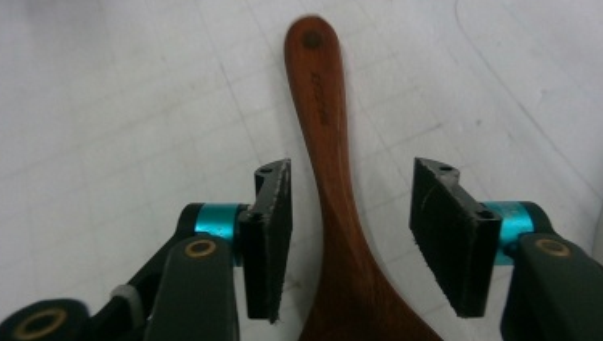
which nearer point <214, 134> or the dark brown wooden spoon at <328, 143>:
dark brown wooden spoon at <328, 143>
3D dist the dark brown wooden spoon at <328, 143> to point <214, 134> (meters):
0.054
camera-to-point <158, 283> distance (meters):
0.070
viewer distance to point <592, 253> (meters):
0.111
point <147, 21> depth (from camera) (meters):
0.182
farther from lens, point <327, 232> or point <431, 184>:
point <327, 232>
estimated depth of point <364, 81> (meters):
0.150
